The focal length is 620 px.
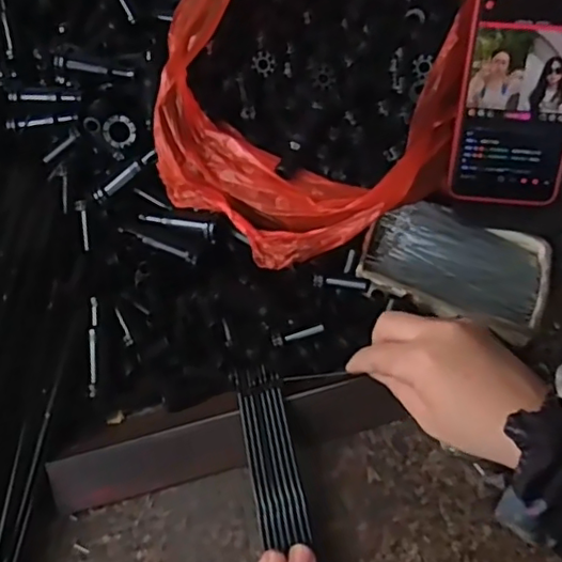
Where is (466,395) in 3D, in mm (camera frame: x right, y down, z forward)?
(98, 59, 354)

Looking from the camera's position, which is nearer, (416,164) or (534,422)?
(534,422)

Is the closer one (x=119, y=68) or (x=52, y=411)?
(x=52, y=411)

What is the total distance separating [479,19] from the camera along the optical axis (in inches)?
15.96

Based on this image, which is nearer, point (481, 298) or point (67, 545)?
point (67, 545)

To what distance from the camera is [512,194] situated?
0.460 meters

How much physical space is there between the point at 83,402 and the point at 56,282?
8.4cm

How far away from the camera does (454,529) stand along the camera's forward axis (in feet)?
1.345

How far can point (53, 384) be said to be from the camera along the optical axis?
16.23 inches

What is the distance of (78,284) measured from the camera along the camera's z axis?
0.440 metres

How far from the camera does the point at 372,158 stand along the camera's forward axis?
453mm

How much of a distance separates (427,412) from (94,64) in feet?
1.165

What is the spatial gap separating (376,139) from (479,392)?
0.197 m

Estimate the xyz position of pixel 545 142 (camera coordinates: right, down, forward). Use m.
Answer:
(0.184, -0.099, 0.441)

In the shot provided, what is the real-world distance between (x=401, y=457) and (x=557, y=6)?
1.022ft

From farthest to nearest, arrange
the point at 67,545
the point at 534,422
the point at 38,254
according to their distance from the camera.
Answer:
the point at 38,254 > the point at 67,545 > the point at 534,422

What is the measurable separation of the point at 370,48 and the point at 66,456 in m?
0.359

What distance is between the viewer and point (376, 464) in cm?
42.8

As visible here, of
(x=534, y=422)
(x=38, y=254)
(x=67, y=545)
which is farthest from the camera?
(x=38, y=254)

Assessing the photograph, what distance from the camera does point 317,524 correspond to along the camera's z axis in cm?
40.5

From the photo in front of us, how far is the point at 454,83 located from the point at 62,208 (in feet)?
0.997

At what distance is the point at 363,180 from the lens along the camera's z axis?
45.2 cm

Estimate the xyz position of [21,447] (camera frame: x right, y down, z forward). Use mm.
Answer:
(-161, 101, 393)
